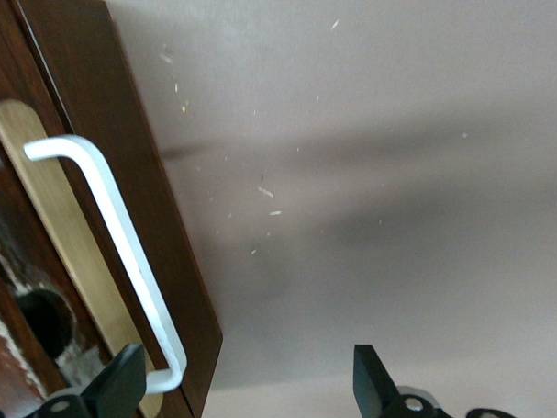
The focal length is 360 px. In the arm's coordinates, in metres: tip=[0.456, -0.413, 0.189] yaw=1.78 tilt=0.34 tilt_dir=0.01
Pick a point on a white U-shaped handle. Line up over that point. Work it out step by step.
White U-shaped handle: pixel (113, 231)
Spot straight below the gripper: (272, 205)
Gap right in the image ≈ -0.074 m
Gap up in the image ≈ 0.046 m, ignoring height (the point only appears below the landing spot because of the viewpoint)
Image right, in the arm's axes = (cos(yaw), sin(yaw)) = (cos(1.78), sin(1.78)) = (-0.208, 0.978)
Image up, in the arm's axes = (-sin(yaw), cos(yaw)) = (-0.978, -0.208)
Move = gap right × image right + gap up × image up = -0.074 × (-0.208, 0.978) + 0.046 × (-0.978, -0.208) = (-0.030, -0.082) m
Goal = tip + move = (0.456, -0.413) + (-0.030, -0.082) = (0.426, -0.495) m
Distance to move = √((-0.030)² + (-0.082)²) = 0.087 m
Lined up before the move (within 0.02 m)? 0.087 ≥ 0.02, so no
